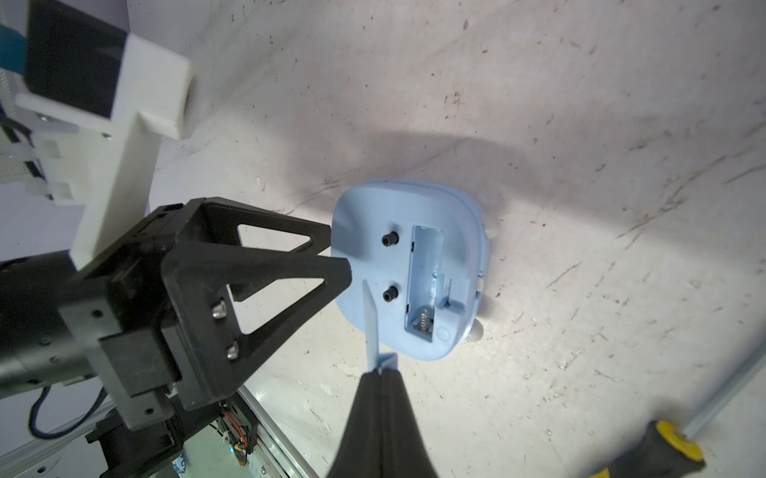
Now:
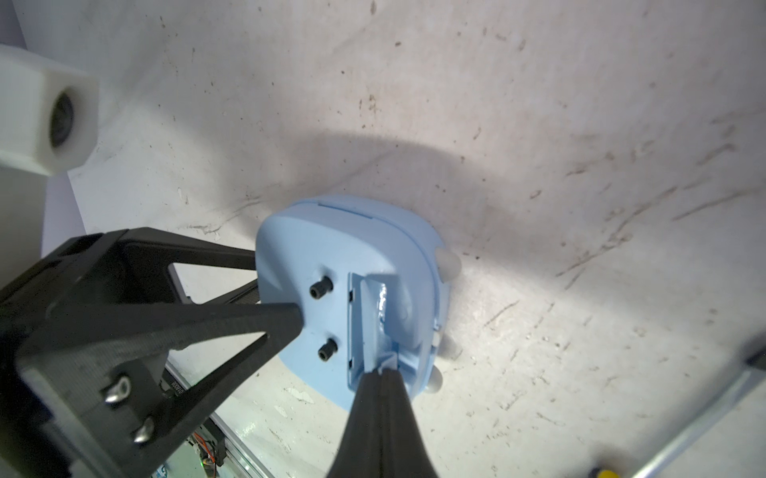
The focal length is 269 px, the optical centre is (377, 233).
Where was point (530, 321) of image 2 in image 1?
[591, 281]
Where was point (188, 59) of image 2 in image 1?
[289, 68]
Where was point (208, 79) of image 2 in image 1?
[305, 83]
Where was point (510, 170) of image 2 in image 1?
[578, 148]
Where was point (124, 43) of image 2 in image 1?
[230, 57]
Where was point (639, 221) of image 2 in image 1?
[693, 186]
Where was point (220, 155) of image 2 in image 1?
[305, 147]
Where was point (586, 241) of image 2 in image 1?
[645, 205]
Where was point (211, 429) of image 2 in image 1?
[246, 413]
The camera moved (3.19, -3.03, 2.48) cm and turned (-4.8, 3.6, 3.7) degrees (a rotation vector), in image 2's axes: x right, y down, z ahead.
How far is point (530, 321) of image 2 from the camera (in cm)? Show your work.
Match in image 1: (591, 281)
Lens distortion: small
With the camera's turn undone = (591, 281) rotated by (4.8, -3.6, -3.7) degrees = (565, 244)
Disparity in y = 244 - 321 = -77 px
Pixels from centre = 244 - 233 = 11 px
Depth = (focal length * move down - pixels from centre * move ahead) / disparity = (269 * (-3.03) - 11 * 2.48) / (-77) = (-815.07 - 27.28) / (-77) = -842.35 / (-77) = 10.9 cm
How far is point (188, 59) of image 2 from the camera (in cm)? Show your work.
Match in image 1: (289, 68)
Lens distortion: small, but non-square pixels can throw off triangulation
Estimated depth ~ 17.7 cm
